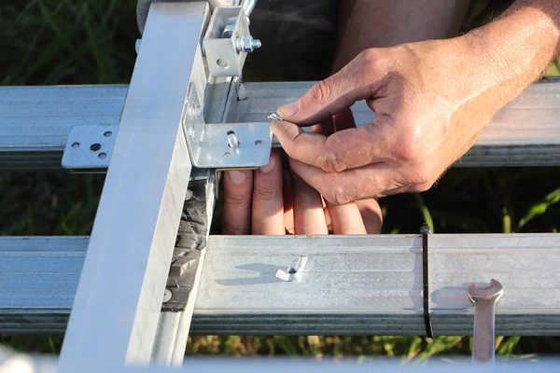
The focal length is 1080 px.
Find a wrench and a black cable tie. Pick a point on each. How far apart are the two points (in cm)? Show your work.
Wrench: at (484, 320), depth ≈ 65.5 cm
Black cable tie: at (426, 280), depth ≈ 68.4 cm
Gap in the image plane ≈ 3.9 cm
Depth gap = 68.4 − 65.5 = 2.9 cm
Distance = √(gap in the image plane² + depth gap²) = √(3.9² + 2.9²) = 4.9 cm
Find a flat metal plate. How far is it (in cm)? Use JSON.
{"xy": [217, 140], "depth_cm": 71.2}
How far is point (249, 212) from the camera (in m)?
0.795
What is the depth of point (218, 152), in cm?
70.9
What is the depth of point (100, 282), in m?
0.591
